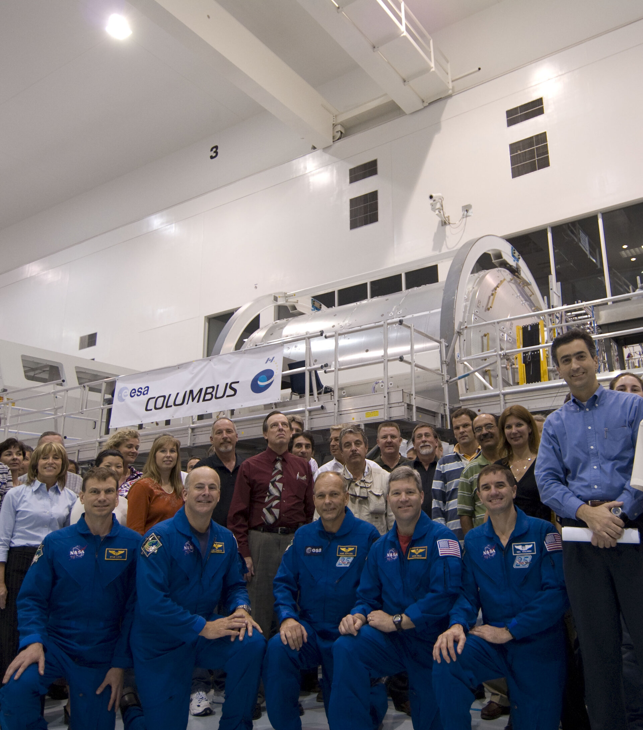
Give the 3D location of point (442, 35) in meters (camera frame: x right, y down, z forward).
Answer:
(2.91, -7.88, 15.02)

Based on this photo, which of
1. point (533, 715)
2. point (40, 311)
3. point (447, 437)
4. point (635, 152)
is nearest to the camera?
point (533, 715)

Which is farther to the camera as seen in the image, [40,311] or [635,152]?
[40,311]

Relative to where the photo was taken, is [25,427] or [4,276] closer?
[25,427]

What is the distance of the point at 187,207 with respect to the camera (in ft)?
61.9

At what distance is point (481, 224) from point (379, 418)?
7068mm

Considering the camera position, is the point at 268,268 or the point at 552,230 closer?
the point at 552,230

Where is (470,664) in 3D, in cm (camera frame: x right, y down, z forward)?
(84, 169, 355)

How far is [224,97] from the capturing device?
57.6 ft

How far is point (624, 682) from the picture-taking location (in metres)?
3.49

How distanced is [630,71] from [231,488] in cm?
1161

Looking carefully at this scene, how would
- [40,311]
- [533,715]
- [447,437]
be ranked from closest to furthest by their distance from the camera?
[533,715]
[447,437]
[40,311]

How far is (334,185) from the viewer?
626 inches

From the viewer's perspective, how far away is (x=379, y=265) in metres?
14.6

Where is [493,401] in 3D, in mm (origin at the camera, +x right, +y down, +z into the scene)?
(2195, 468, 8000)

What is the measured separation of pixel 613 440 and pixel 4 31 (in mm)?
17613

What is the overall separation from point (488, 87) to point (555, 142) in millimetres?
2256

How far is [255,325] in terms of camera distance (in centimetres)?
1622

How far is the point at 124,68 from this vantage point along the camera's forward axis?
54.9ft

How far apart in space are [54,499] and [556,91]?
41.2ft

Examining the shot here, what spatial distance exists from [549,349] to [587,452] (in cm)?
625

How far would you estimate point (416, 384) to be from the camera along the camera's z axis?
29.5 ft

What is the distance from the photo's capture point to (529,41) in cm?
1361
